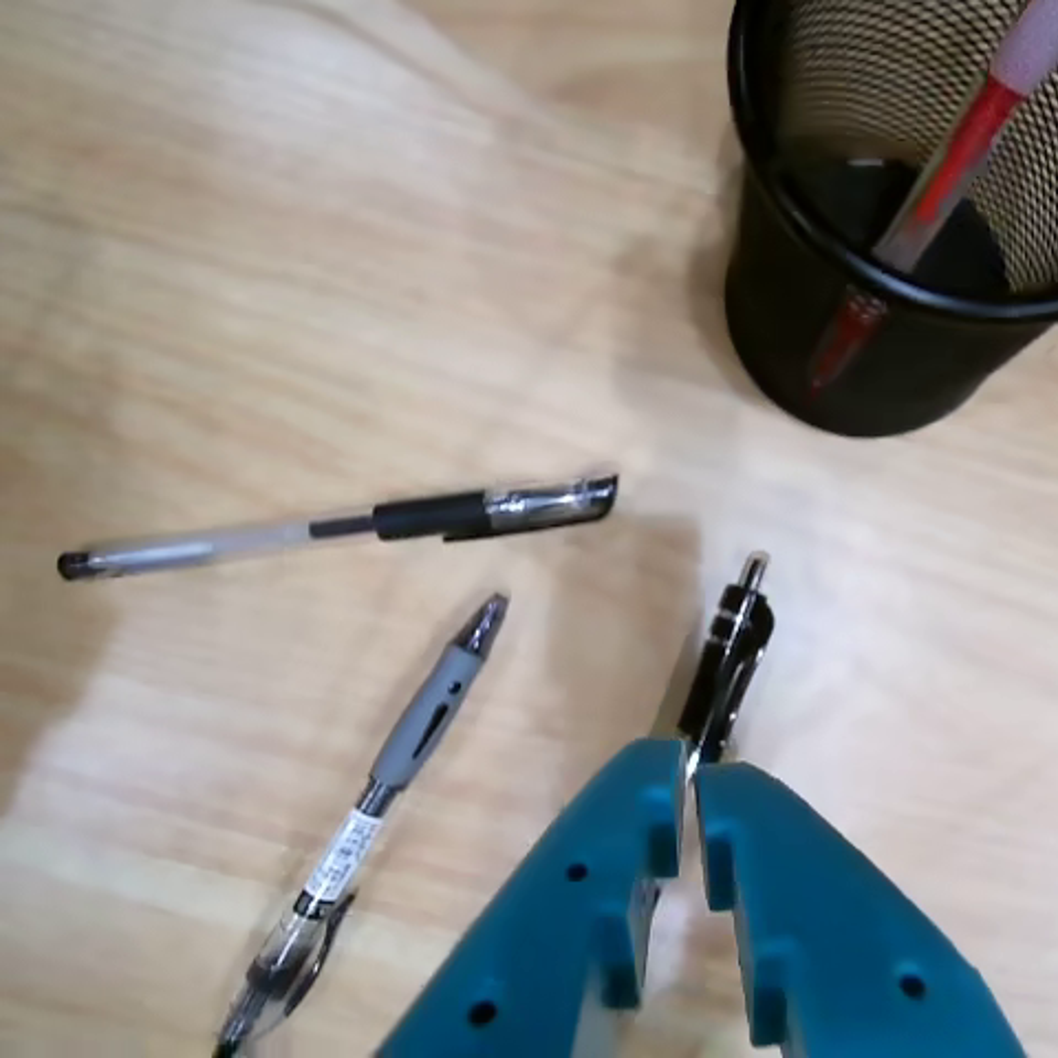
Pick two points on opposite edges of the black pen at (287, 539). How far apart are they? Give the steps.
Real size ~ 17.3 cm
Edges: (60, 571), (615, 495)
Apparent size = sqrt((615 - 60)**2 + (571 - 495)**2) = 560 px
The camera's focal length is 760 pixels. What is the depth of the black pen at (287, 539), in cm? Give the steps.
Distance = focal length * real size / apparent size = 760 * 17.3 / 560 = 23.5 cm
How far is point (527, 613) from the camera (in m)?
0.238
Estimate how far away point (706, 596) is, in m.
0.238
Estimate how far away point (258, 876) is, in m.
0.234
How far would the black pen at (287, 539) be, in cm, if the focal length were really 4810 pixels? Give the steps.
Distance = focal length * real size / apparent size = 4810 * 17.3 / 560 = 148.6 cm
